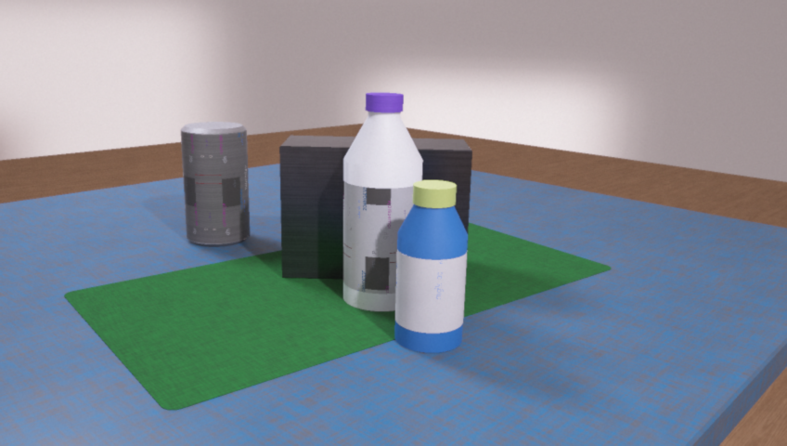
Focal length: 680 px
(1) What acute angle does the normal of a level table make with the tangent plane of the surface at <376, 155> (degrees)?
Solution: 29
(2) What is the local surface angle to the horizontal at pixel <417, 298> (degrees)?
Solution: 90
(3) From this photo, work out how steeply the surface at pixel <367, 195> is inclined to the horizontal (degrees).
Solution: 90
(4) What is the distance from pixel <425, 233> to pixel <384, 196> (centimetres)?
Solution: 8
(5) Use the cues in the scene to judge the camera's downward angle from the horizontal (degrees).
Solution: 15
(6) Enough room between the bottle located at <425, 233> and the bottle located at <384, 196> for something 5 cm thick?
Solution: no
